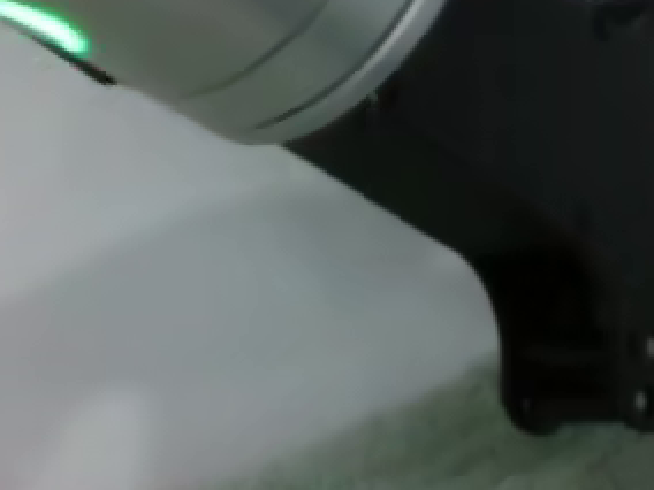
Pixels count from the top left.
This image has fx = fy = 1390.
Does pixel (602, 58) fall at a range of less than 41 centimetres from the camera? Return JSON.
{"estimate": true}
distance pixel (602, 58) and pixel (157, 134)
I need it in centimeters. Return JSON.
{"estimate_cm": 15.9}
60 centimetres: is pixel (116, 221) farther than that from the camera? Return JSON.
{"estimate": false}
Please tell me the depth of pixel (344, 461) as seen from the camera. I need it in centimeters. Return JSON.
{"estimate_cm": 29.4}
